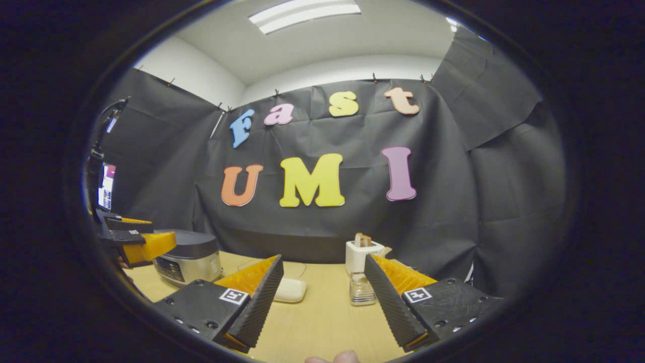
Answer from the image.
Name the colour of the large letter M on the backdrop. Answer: Yellow
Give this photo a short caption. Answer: Gripper facing a "Fast UMI" sign
When you look at this photo, can you tell me which of the two, the point at (362, 290) or the point at (230, 104), is positioned farther away from the camera that took it? Answer: the point at (230, 104)
What's the distance to the point at (311, 218) from the camera position? Answer: 81.8 centimetres
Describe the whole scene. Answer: A fisheye view shows two black and yellow gripper fingers reaching over a light wooden table, with a toaster, a glass container and a rounded silver and dark appliance on it. Behind the table, black cloth hangs on the walls with colourful letters spelling "Fast UMI". A bright ceiling light is visible at the top.
What's the distance from my viewpoint to the point at (351, 200)? Answer: 78.0 centimetres
